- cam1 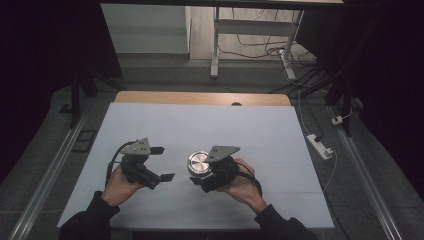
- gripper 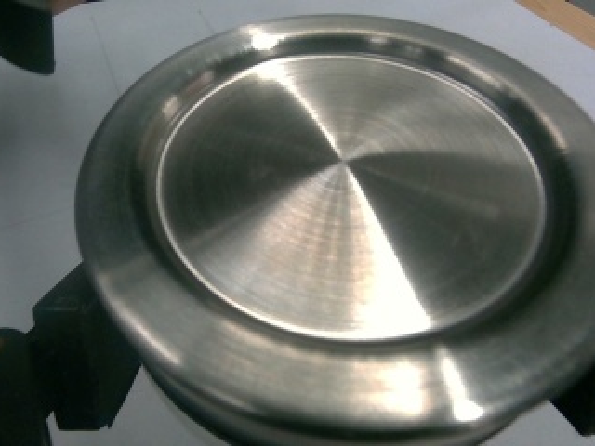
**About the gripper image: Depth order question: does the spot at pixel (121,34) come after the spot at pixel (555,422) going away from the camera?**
Yep

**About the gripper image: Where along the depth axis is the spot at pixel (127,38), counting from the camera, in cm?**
34.1

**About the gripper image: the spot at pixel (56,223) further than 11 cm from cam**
Yep

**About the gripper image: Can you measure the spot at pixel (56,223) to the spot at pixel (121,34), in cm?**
20.3

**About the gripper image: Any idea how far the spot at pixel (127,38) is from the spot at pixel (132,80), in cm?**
6.4

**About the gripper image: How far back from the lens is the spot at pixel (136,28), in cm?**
35.0

